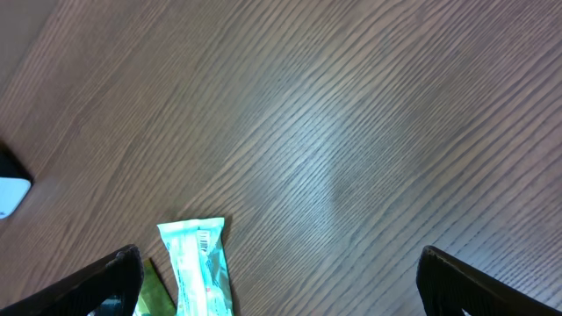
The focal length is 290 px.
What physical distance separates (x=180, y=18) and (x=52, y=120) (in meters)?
0.261

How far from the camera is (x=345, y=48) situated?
0.313 metres

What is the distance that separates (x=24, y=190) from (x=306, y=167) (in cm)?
44.5

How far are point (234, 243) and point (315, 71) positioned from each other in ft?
0.738

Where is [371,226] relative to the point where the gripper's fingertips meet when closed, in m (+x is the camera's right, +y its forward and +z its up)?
(0.100, 0.208, -0.039)

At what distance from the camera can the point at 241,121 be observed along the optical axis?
34.6cm

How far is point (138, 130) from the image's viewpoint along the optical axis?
0.390 metres

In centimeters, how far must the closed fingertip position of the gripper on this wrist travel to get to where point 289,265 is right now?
24.9

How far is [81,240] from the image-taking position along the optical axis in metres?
0.415

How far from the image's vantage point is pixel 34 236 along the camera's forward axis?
441mm

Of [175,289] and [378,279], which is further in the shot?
[175,289]

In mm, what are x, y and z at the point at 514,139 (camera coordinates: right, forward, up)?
(224, 268, 17)

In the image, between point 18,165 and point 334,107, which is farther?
point 18,165

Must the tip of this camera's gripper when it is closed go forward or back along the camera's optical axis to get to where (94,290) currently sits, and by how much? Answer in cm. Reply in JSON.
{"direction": "back", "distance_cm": 2.4}

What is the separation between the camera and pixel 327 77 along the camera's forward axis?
1.044ft

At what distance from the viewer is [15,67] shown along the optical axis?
459 mm

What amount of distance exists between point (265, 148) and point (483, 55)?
241 mm

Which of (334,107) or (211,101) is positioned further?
(211,101)

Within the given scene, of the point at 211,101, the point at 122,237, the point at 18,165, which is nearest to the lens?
the point at 211,101

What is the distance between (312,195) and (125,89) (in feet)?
0.979

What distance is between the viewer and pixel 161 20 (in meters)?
0.382

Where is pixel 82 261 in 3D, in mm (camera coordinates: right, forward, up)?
(-286, 413, -153)

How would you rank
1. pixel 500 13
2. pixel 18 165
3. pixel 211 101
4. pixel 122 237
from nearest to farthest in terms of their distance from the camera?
pixel 500 13
pixel 211 101
pixel 122 237
pixel 18 165

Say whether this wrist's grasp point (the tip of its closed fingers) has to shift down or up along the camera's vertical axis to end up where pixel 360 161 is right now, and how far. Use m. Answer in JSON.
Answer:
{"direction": "up", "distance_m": 0.030}

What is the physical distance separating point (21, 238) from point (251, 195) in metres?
0.400

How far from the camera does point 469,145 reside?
278mm

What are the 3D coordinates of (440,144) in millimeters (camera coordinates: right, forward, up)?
(163, 285, 12)
